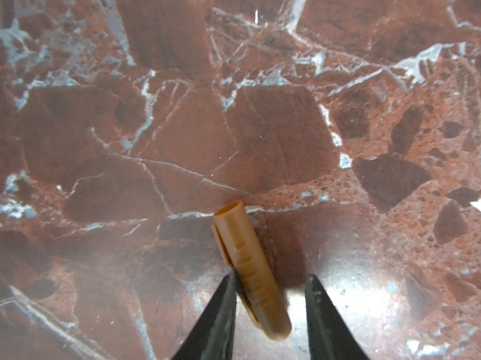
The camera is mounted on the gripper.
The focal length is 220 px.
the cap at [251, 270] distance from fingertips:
1.2 centimetres.
